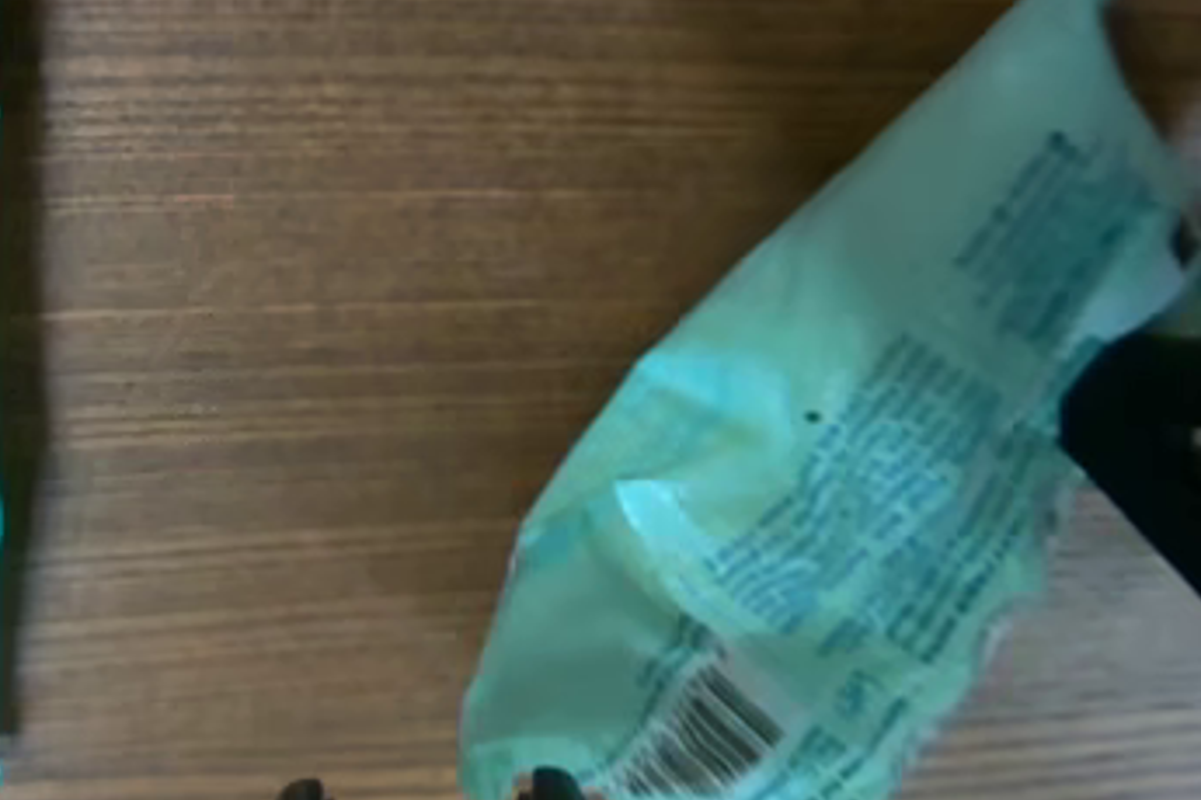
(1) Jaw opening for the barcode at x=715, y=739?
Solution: 1.8 centimetres.
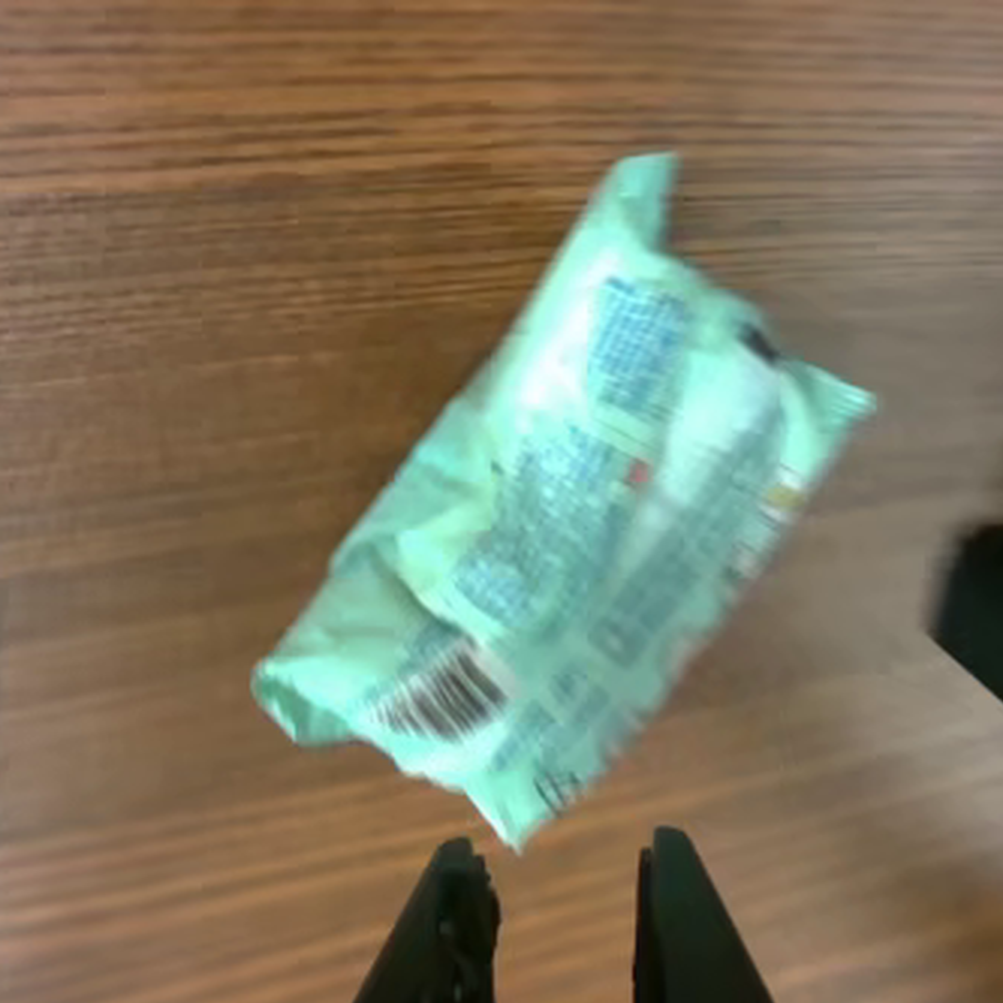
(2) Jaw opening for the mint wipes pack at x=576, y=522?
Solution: 6.6 centimetres.
